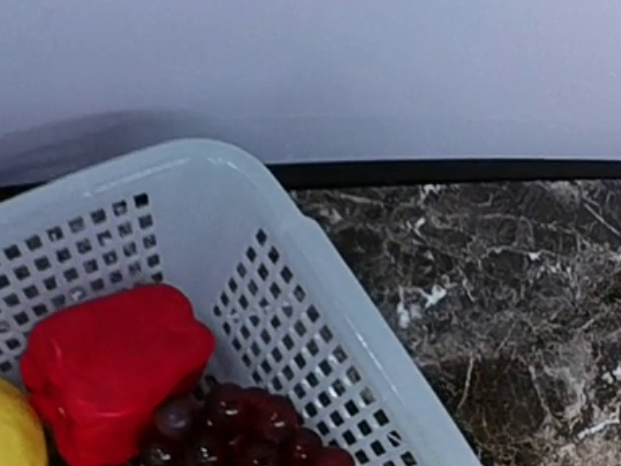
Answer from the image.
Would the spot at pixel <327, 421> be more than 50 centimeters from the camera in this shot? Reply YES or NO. NO
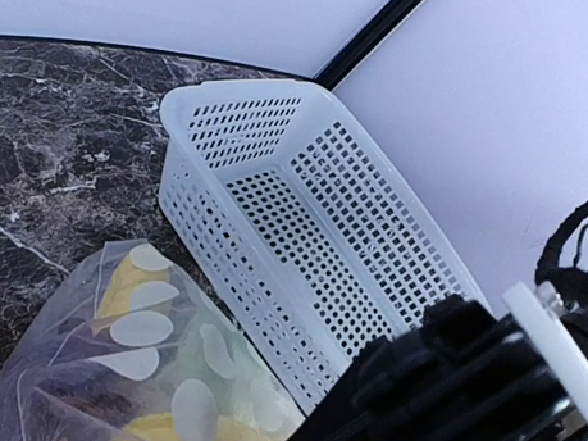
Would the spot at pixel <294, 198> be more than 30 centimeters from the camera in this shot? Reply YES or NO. YES
